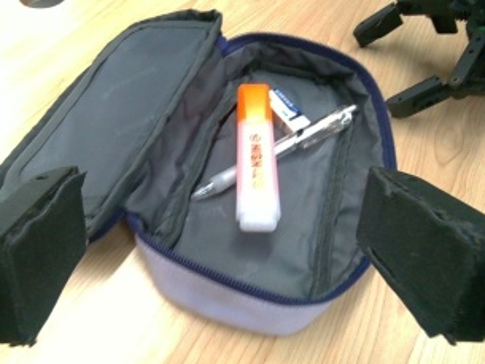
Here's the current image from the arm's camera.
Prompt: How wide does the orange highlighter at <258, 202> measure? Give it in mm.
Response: 23 millimetres

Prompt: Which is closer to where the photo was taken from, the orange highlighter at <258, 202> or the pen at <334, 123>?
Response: the orange highlighter

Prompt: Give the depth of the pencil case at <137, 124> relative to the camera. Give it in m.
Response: 0.224 metres

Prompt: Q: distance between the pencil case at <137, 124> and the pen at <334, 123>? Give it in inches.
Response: 5.7 inches

